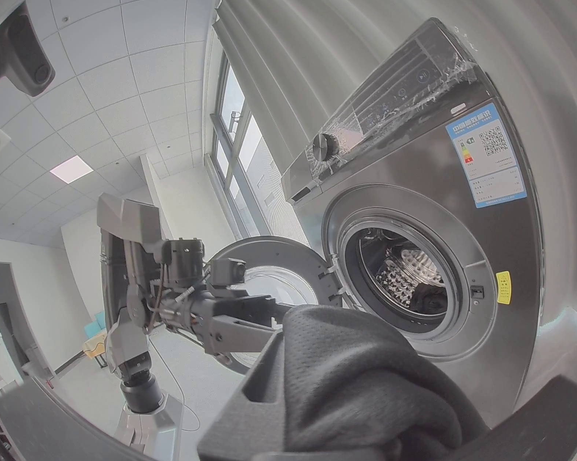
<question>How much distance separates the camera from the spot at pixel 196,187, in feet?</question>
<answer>approximately 12.5 feet</answer>
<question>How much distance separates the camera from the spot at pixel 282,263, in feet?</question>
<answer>approximately 1.8 feet</answer>
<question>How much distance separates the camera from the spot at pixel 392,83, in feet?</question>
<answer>approximately 0.6 feet</answer>
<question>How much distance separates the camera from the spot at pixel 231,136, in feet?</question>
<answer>approximately 8.6 feet</answer>
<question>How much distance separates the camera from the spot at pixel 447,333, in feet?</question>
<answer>approximately 0.9 feet</answer>
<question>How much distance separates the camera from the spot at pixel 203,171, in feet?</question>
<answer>approximately 12.9 feet</answer>
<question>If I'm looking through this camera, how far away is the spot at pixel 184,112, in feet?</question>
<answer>approximately 7.9 feet</answer>
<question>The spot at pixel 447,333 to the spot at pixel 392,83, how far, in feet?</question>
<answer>approximately 1.5 feet</answer>
